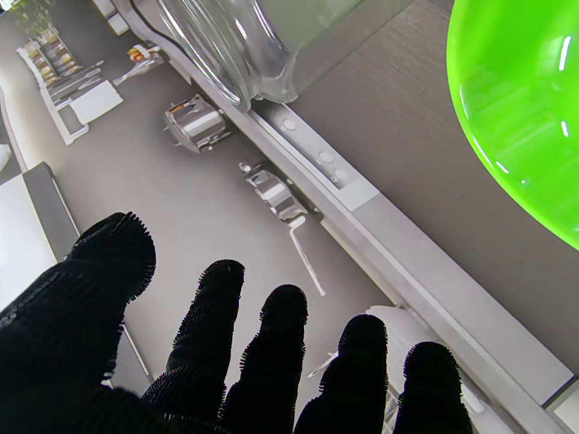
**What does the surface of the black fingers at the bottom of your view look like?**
Fuzzy, ribbed knit fabric

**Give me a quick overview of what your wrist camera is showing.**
I see a tilted view of grey surfaces crossed by a long pale rail, with a shiny bright green bowl at the upper right and a clear, see-through container near the top. Some shiny metal fittings sit along the rail, and there is a bit of greenery in the upper left corner. My black, fabric-covered fingers reach in from the bottom.

**In terms of distance to the camera, which is greater: the spot at pixel column 0, row 37 or the bowl at pixel column 551, row 120?**
The spot at pixel column 0, row 37.

**What's the z-distance of the spot at pixel column 86, row 157 from the camera?**
About 59.3 cm.

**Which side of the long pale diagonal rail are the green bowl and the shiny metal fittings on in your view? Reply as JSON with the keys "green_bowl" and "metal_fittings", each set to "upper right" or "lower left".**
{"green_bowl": "upper right", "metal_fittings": "lower left"}

